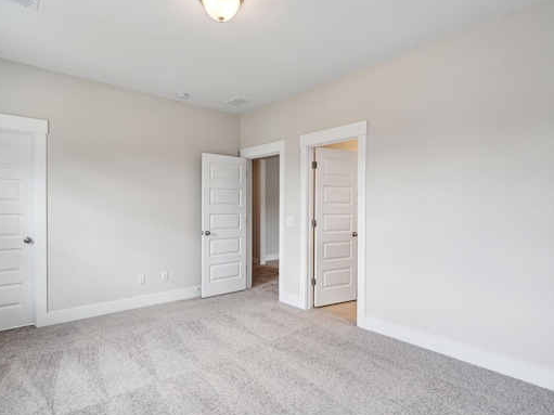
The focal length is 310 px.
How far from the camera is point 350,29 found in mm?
2665

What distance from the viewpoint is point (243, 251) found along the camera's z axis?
15.8 ft

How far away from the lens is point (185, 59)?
3060mm

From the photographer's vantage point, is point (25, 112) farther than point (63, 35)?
Yes

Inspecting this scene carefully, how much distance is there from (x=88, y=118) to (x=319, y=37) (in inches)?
107

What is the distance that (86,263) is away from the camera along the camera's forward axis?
3459 mm

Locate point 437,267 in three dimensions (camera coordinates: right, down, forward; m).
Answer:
(1.44, 0.54, 2.92)

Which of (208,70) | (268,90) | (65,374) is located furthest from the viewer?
(268,90)

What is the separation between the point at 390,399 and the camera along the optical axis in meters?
2.17

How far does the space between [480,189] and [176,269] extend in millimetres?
3609

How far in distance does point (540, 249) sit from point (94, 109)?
4.48m

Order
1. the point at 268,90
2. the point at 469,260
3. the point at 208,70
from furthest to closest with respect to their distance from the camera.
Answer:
1. the point at 268,90
2. the point at 208,70
3. the point at 469,260

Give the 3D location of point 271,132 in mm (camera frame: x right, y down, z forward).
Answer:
(-99, -1079, 4487)

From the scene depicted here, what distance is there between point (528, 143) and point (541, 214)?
0.53 m

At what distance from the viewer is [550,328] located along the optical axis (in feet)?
7.84

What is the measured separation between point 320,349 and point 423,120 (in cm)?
233

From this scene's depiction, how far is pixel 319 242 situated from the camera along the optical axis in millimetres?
4046

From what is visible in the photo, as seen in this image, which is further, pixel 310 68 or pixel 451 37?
pixel 310 68

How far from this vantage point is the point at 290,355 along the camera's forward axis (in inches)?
108

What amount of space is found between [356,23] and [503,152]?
1550 millimetres

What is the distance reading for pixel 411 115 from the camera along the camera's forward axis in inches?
122

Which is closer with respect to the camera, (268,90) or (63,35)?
(63,35)

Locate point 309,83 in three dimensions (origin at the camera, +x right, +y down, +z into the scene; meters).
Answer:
(0.37, -1.49, 3.80)
